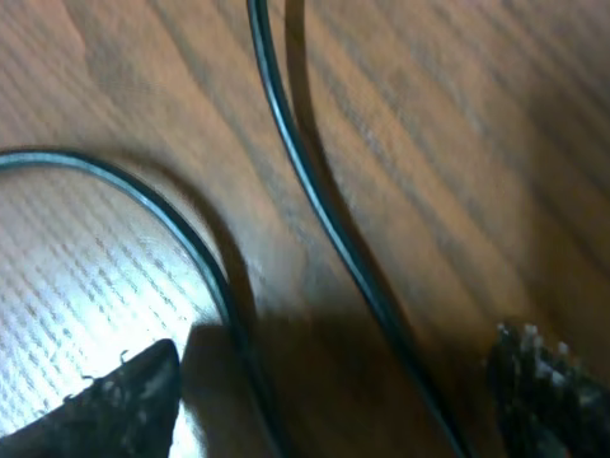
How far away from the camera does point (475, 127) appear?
0.10m

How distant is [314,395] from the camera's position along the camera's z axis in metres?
0.10

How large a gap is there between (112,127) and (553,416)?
0.12m

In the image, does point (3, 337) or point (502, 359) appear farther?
point (3, 337)

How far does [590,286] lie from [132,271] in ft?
0.37

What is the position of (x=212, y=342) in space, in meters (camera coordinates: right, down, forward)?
(-0.022, 0.028, 0.102)

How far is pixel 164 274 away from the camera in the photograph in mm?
104

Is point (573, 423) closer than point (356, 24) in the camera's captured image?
Yes

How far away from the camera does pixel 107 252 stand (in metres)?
0.11

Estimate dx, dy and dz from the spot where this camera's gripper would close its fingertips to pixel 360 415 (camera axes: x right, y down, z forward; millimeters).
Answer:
(9, 10, 3)

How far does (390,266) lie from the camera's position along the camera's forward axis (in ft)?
0.33

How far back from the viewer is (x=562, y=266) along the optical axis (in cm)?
9.5

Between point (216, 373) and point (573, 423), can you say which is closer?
point (573, 423)

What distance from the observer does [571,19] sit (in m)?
0.10

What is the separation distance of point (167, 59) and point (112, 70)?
15 mm

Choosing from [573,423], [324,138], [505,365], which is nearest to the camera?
[573,423]

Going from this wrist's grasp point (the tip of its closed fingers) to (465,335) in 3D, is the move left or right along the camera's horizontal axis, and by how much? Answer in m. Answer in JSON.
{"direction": "right", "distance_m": 0.034}

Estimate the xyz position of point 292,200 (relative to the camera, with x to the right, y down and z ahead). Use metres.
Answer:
(-0.003, -0.007, 0.102)

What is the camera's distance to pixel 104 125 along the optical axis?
10.8 centimetres

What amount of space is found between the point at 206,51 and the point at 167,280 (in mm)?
59

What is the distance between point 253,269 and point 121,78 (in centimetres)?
6.0

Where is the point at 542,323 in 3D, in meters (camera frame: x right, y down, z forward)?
(0.056, 0.023, 0.095)

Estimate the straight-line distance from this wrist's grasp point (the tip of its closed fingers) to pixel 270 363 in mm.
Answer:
14

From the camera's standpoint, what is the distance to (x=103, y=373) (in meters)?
0.10

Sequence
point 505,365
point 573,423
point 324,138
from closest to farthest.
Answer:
1. point 573,423
2. point 505,365
3. point 324,138

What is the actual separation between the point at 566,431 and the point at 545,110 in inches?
2.89
